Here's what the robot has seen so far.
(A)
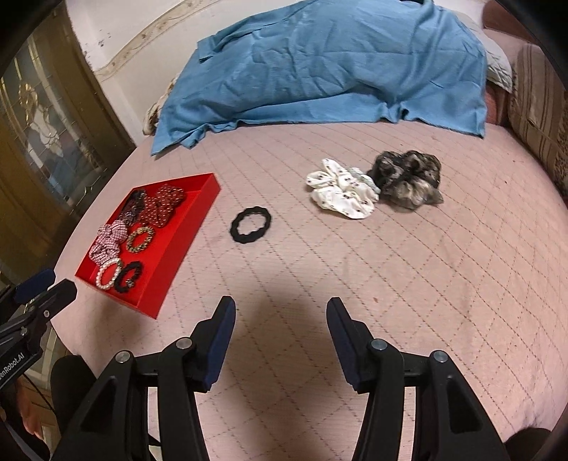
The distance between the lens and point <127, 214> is 34 centimeters.
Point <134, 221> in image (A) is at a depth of 35 centimeters.
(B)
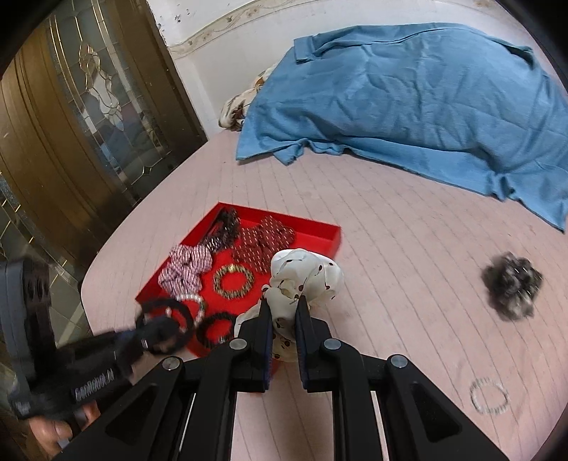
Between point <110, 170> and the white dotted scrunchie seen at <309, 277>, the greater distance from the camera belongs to point <110, 170>.
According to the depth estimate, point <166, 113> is 87 centimeters from the camera.
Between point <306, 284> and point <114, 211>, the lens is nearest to point <306, 284>.
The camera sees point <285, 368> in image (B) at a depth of 21 centimeters.
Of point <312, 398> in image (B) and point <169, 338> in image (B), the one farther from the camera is point <312, 398> in image (B).
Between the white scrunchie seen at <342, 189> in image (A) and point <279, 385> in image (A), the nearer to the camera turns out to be point <279, 385> in image (A).
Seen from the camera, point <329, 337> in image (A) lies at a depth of 17 centimeters.
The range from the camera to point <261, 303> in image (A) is 21 centimeters.
